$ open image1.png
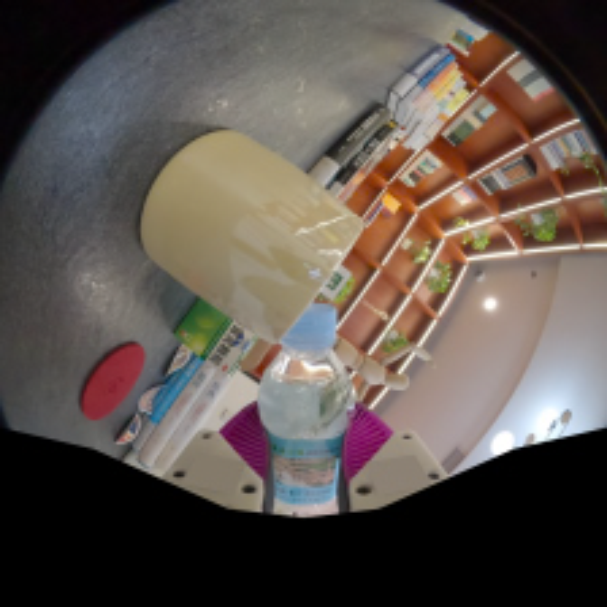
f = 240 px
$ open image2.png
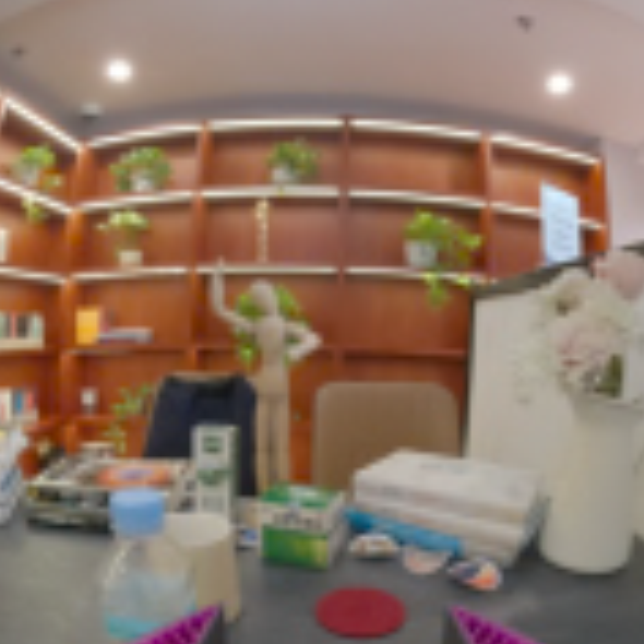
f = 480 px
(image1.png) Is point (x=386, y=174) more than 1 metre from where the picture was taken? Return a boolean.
true

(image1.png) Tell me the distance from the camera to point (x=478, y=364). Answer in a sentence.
Point (x=478, y=364) sits about 1.615 metres away.

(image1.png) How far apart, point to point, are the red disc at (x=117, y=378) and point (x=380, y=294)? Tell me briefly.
Looks like 2.524 metres.

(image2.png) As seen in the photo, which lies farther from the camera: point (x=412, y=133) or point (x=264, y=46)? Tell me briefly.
Point (x=412, y=133).

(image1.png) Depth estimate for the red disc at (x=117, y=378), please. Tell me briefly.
Roughly 0.138 metres.

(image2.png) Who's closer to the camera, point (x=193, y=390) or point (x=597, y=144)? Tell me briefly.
Should be point (x=193, y=390).

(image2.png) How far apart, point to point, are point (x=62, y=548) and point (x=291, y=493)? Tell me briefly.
Just about 0.302 metres.

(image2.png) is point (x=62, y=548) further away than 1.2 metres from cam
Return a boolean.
false

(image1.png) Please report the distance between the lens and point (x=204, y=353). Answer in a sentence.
It's roughly 0.225 metres from the lens.

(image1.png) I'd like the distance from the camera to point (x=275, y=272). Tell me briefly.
Estimated at 0.084 metres.

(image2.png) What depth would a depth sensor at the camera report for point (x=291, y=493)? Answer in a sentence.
I'd estimate 0.525 metres.

